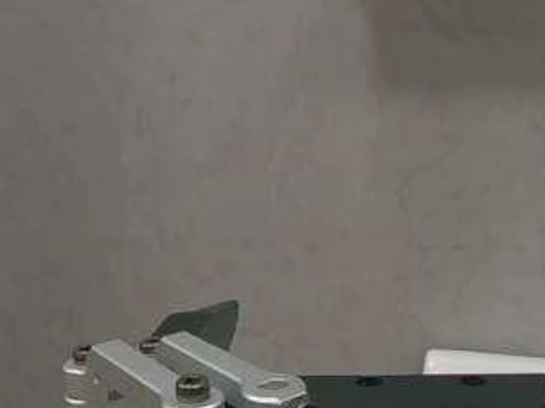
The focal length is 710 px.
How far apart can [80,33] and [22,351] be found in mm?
349

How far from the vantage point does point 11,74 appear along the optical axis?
2.433ft

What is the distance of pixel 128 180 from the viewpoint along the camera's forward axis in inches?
28.69

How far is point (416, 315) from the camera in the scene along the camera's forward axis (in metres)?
0.666

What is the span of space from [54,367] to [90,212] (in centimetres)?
18.2

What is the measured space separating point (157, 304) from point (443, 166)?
325mm

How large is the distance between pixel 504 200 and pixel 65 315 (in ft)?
1.538

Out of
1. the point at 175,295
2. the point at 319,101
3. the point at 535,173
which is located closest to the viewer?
the point at 535,173

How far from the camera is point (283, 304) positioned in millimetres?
706

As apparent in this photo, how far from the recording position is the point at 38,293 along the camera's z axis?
0.789 meters

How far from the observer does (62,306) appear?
0.784 meters

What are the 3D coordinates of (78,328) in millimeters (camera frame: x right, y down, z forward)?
(-200, 129, 783)

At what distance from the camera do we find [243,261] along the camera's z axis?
710mm

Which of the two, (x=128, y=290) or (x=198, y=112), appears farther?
(x=128, y=290)

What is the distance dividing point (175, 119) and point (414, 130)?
0.232m

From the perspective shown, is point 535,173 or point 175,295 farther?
point 175,295

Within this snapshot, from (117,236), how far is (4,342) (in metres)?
0.188

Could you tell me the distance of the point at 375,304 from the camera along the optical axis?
0.677 metres

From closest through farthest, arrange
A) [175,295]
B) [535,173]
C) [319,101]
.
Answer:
[535,173] < [319,101] < [175,295]

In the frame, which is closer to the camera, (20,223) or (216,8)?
(216,8)

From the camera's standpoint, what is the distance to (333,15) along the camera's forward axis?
0.629 metres

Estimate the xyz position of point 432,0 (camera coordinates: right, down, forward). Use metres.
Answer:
(0.140, -0.178, 0.598)

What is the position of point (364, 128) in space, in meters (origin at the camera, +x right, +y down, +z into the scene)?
(0.085, -0.069, 0.643)
